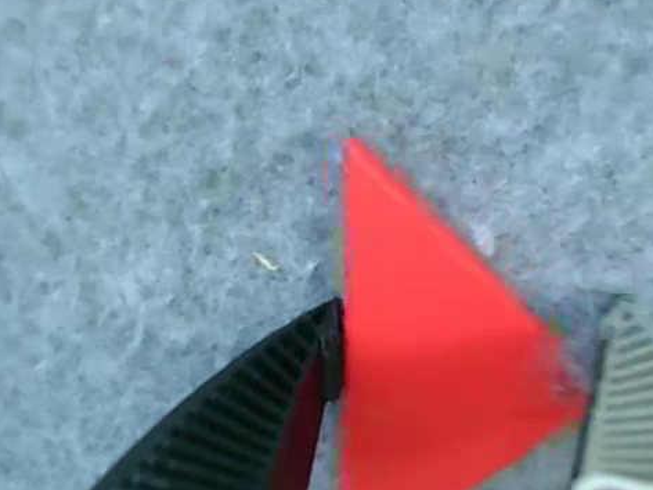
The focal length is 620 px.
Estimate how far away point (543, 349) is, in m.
0.129
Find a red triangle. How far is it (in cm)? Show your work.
Pixel: (450, 396)
Edge pixels: (345, 349), (554, 352)
Size in the image = √((554 − 345)² + (352 − 349)²) = 209 px
Actual size ≈ 4.3 cm
Depth = focal length × actual size / size in the image = 620 × 4.3 / 209 = 12.8 cm
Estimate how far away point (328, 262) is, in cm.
13.7
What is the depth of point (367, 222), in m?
0.124
